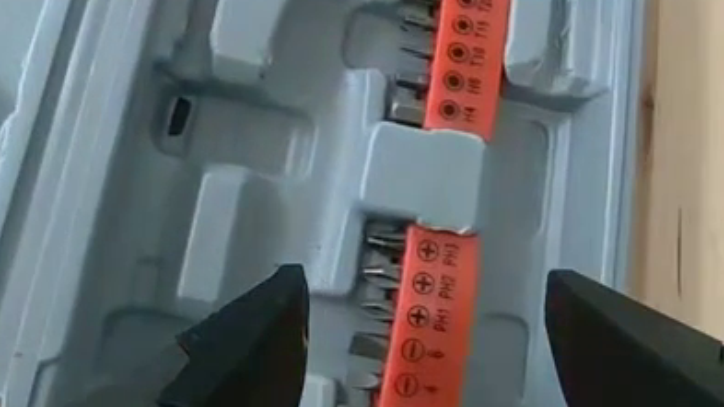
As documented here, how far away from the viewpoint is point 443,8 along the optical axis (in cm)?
14.8

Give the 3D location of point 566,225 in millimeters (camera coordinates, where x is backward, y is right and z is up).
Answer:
(-151, 52, -6)

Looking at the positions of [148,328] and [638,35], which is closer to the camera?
[148,328]

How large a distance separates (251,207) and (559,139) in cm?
8.1

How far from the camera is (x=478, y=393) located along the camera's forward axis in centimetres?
14.0

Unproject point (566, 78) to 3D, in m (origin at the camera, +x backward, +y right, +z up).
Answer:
(-0.151, 0.052, 0.032)

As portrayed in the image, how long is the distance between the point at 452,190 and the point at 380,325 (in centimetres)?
3.5

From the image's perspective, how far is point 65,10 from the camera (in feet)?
0.417

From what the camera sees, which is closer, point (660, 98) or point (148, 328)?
point (148, 328)

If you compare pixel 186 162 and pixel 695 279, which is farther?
pixel 695 279

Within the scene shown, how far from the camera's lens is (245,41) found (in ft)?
0.453

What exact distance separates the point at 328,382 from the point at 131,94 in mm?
75

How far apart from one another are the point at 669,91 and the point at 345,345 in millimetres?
123

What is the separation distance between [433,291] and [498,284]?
0.020m

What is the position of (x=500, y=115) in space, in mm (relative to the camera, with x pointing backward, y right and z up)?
(-152, 36, 23)

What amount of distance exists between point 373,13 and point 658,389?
0.367 feet

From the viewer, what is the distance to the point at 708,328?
0.164 m

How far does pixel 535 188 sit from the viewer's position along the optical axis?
0.495 ft

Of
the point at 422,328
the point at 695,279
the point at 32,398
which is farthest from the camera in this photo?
the point at 695,279

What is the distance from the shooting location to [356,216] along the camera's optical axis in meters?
0.136

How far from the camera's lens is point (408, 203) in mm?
136

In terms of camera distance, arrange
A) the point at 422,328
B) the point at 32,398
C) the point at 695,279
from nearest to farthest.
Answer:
the point at 32,398, the point at 422,328, the point at 695,279

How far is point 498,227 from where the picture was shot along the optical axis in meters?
0.147
